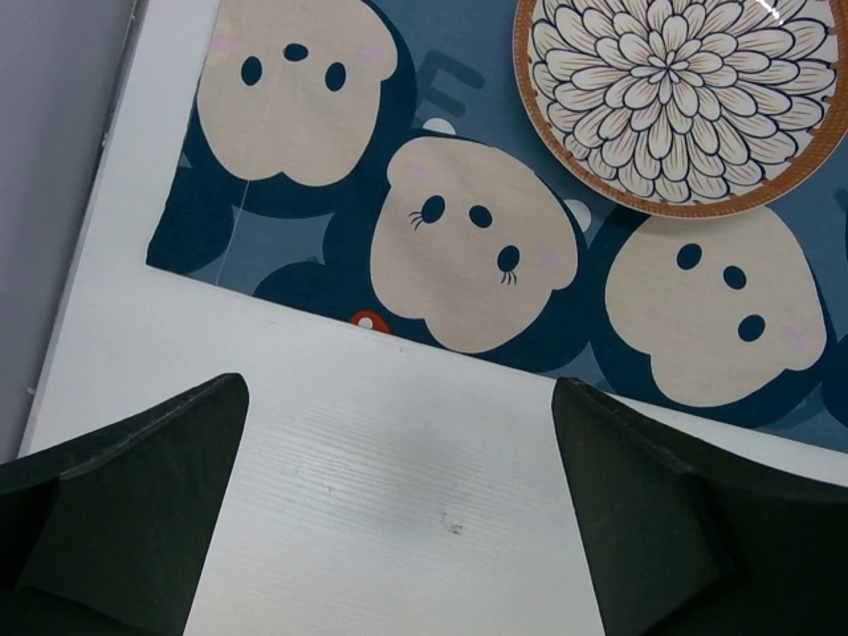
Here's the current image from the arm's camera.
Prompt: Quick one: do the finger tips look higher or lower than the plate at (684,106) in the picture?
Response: lower

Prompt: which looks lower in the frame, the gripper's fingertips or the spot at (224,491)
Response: the spot at (224,491)

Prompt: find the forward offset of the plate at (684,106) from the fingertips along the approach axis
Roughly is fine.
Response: 23 cm

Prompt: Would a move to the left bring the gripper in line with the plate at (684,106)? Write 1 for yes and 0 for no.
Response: 0

